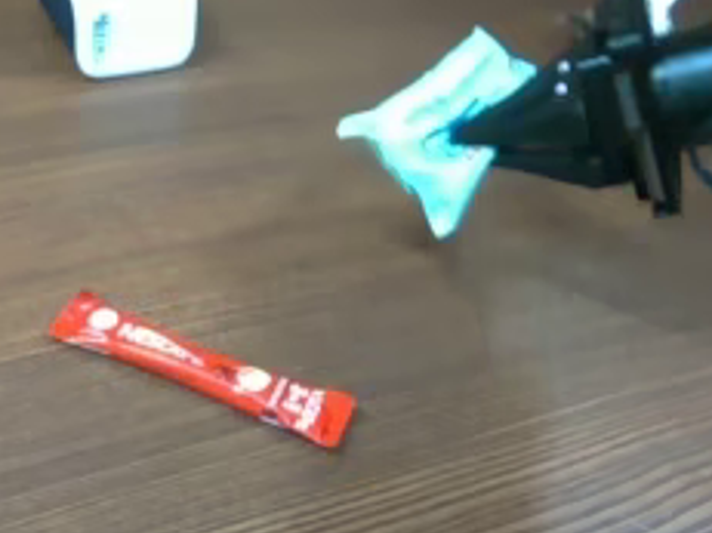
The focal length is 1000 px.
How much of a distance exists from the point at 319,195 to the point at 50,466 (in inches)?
10.34

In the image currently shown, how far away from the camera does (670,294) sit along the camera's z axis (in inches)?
24.82

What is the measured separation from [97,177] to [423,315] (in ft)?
0.69

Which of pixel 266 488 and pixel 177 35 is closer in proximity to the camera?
pixel 266 488

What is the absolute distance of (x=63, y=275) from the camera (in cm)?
52.3

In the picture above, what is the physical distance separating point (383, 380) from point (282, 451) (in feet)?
0.25

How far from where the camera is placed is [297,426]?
0.48m

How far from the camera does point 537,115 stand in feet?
1.66

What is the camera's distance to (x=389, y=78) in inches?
29.53

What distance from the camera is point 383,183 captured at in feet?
2.14

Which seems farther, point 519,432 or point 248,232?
point 248,232

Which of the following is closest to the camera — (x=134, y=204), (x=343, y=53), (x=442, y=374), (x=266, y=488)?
(x=266, y=488)

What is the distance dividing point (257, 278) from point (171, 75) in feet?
0.68

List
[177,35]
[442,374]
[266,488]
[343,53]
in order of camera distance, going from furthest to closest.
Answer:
[343,53]
[177,35]
[442,374]
[266,488]

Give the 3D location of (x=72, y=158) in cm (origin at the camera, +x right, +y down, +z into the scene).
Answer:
(-17.3, -6.6, 60.0)

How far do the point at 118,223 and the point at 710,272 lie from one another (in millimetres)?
361

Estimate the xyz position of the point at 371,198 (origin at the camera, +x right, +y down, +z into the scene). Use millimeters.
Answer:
(7, -41, 637)

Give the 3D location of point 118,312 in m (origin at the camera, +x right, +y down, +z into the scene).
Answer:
(-0.121, 0.023, 0.501)

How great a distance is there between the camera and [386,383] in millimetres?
520

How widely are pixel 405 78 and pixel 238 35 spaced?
0.13 m

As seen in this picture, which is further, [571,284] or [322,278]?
[571,284]

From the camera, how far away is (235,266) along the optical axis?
0.56 meters

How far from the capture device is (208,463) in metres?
0.46
